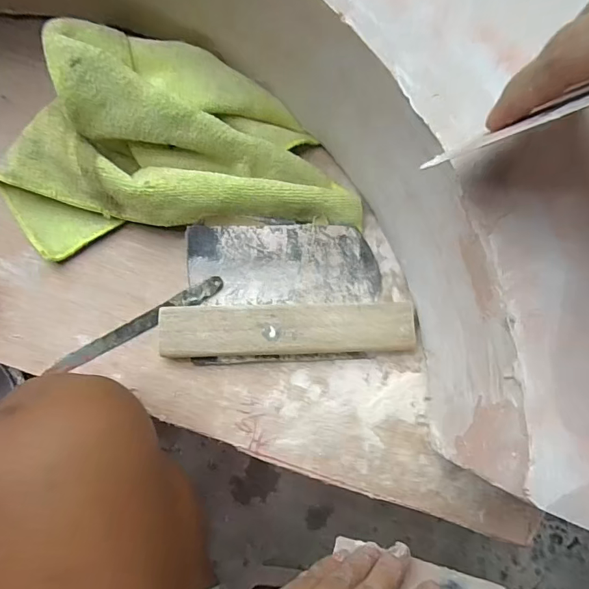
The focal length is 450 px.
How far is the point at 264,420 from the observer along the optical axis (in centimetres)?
35.6

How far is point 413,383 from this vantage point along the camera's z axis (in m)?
0.37

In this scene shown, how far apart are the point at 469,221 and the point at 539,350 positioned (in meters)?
0.08

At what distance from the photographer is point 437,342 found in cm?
34.0

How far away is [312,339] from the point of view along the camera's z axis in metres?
0.35

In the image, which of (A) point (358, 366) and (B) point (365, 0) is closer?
(B) point (365, 0)

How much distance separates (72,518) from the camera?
0.23 m

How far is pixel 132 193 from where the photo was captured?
1.064ft

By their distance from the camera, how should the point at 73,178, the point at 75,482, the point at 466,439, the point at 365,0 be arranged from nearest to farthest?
the point at 75,482, the point at 365,0, the point at 466,439, the point at 73,178

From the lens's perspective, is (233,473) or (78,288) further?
(233,473)

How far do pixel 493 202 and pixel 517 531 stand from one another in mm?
269

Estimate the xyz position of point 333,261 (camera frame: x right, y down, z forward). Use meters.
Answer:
(0.032, -0.027, 0.373)

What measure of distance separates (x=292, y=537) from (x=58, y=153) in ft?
1.71

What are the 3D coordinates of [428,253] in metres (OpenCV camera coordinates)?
(0.094, -0.029, 0.325)

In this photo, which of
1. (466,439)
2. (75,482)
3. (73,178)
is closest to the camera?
(75,482)

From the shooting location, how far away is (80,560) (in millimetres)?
227

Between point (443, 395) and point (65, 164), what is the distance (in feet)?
1.07

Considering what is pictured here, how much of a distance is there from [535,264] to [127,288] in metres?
0.28

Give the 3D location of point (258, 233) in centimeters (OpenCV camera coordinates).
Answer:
(-2.9, -4.8, 35.9)

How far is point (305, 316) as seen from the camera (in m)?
0.35

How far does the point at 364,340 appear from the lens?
0.36 meters

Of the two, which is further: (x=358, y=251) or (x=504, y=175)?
(x=358, y=251)

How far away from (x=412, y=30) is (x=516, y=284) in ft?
0.50
